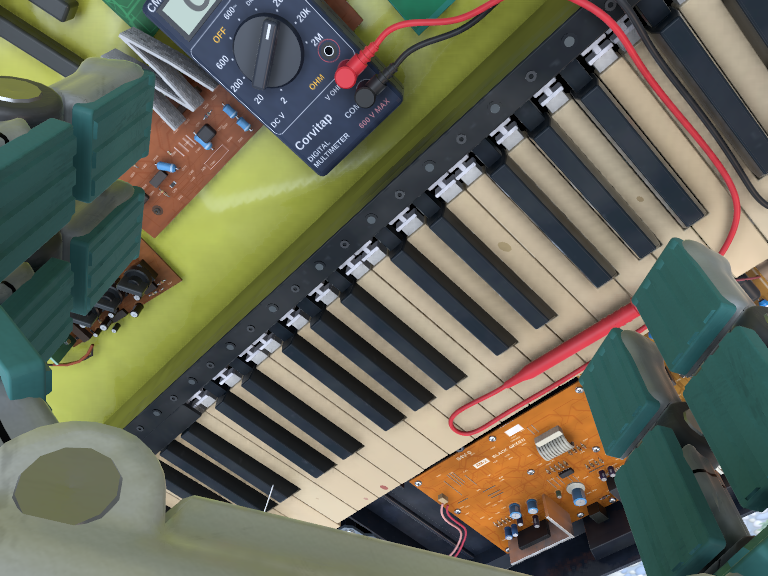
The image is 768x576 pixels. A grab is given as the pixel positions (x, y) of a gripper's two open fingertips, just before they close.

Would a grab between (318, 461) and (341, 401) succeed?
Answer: No

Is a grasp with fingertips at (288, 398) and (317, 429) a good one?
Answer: No

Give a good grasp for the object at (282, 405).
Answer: [[287, 426], [319, 401]]

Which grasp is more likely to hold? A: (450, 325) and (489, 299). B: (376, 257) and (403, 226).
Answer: A

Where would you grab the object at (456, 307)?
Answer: [[442, 314], [473, 290]]

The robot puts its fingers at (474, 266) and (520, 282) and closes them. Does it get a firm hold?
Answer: No

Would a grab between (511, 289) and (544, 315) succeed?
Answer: No

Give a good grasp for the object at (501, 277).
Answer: [[469, 282], [512, 251]]

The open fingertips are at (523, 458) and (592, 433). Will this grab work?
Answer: Yes

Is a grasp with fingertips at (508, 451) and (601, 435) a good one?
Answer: Yes

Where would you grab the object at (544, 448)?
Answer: [[526, 454], [579, 427]]

